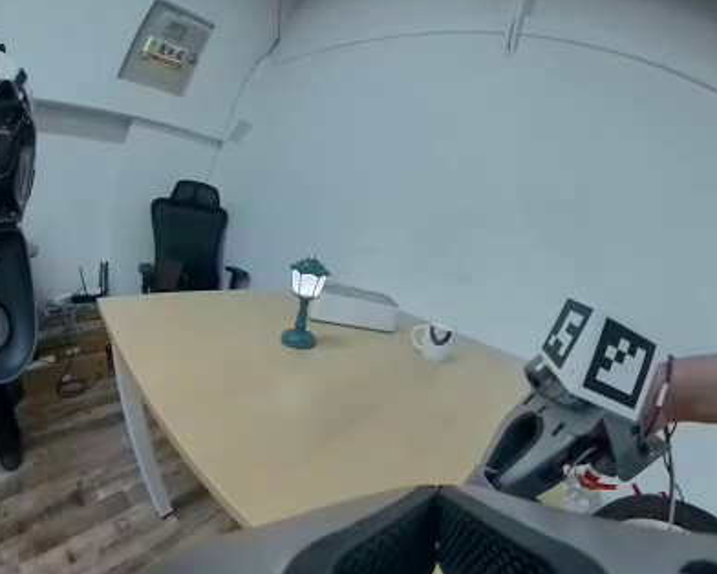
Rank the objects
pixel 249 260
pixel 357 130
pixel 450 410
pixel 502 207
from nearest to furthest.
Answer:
pixel 450 410 → pixel 502 207 → pixel 357 130 → pixel 249 260

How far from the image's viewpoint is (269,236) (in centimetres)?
174.2

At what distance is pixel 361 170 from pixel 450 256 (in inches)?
24.79

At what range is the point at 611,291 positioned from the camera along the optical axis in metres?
0.713

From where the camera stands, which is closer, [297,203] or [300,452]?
[300,452]

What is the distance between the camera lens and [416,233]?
1.172m

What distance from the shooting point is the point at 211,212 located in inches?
74.60

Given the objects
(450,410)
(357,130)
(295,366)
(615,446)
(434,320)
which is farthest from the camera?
(357,130)

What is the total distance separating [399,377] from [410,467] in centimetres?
25.9

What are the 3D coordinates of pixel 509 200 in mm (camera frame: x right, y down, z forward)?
(550, -354, 948)

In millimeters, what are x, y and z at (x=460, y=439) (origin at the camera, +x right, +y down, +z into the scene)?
(149, 233, 358)

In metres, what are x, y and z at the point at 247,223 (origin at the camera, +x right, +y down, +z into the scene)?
(-0.736, -0.426, 1.884)

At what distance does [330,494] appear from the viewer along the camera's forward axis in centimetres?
23.8

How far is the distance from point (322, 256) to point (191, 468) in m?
1.269

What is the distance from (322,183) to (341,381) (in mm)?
1247

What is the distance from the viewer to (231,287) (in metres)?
1.955

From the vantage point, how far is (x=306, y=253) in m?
1.552

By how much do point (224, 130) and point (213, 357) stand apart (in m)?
2.099

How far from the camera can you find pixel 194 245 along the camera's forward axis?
6.109 ft

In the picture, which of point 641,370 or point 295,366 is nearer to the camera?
point 641,370

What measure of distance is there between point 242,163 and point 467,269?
1.751 m

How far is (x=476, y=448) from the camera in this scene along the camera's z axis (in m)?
0.338

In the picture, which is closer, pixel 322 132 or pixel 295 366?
pixel 295 366
